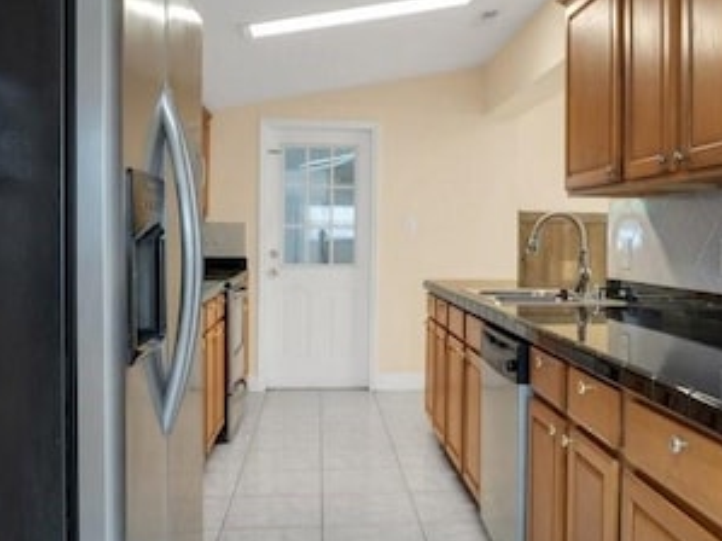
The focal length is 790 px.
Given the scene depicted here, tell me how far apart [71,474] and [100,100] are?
0.59 metres

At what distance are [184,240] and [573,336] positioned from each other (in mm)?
1006

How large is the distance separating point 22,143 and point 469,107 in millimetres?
4828

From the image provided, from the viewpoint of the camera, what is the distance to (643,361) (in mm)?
1606

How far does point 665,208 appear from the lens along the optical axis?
109 inches

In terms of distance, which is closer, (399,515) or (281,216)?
(399,515)

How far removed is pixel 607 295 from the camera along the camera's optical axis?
3.20 meters

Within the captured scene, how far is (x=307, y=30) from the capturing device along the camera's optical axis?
13.2 feet

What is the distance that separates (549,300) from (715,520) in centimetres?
208

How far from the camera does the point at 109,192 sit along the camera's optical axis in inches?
49.9

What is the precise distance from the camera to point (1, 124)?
1.27 metres

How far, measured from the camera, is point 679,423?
136cm

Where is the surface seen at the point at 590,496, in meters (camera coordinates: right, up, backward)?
(0.54, -0.52, -1.83)

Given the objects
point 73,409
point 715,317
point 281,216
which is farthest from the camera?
point 281,216

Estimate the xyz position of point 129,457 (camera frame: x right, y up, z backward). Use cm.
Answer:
(-38, -31, -136)

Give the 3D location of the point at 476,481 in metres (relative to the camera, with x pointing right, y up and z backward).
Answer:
(0.46, -0.82, -3.09)

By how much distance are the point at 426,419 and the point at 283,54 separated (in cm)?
234

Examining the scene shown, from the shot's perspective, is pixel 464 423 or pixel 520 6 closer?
pixel 464 423

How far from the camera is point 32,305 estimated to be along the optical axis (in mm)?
1271

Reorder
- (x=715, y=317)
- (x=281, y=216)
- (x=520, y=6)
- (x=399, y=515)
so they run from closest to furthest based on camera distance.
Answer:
1. (x=715, y=317)
2. (x=399, y=515)
3. (x=520, y=6)
4. (x=281, y=216)

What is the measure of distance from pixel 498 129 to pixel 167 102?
4585 millimetres

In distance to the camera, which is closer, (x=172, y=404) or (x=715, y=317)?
(x=172, y=404)

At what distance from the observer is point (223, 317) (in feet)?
13.5
